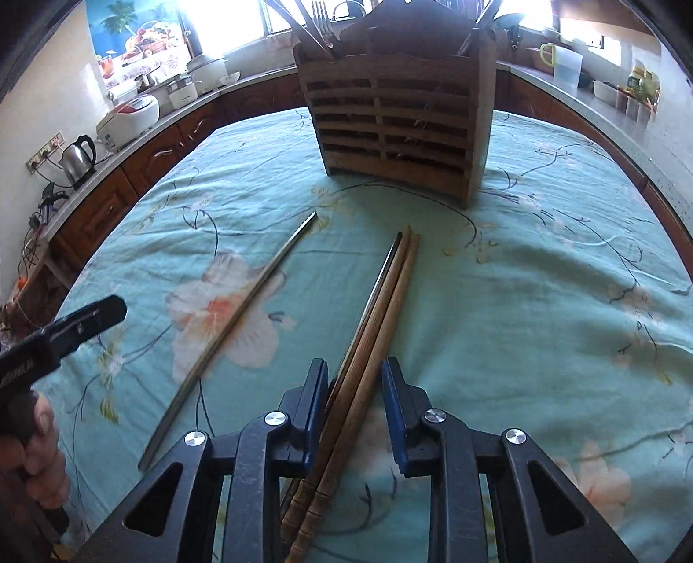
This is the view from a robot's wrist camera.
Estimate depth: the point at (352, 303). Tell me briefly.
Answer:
Somewhere near 14.1 cm.
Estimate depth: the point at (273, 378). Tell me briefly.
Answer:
Somewhere near 12.1 cm.
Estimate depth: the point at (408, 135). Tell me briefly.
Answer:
Somewhere near 16.3 cm.
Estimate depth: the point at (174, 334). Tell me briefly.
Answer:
Somewhere near 14.9 cm.
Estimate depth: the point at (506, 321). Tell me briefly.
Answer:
Somewhere near 11.8 cm.
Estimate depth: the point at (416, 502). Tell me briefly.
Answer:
Somewhere near 7.6 cm.
